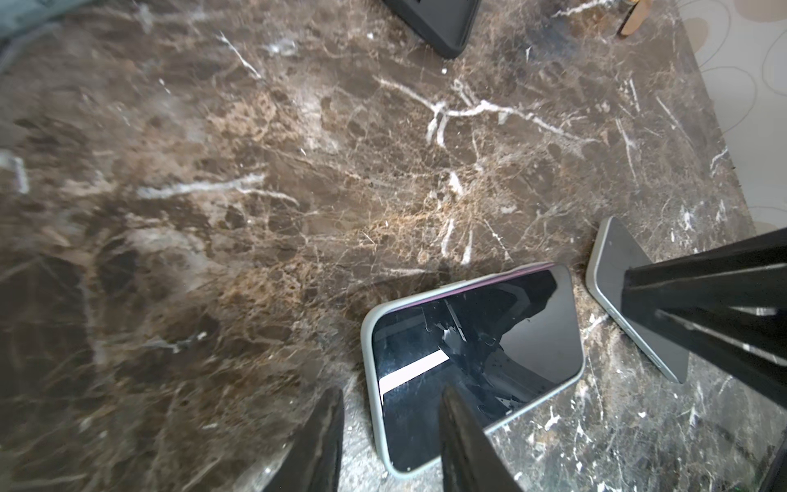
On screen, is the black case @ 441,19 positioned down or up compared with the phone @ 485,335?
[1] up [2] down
[1]
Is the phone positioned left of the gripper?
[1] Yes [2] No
[2]
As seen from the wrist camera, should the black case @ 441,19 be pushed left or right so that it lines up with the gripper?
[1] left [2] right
[1]
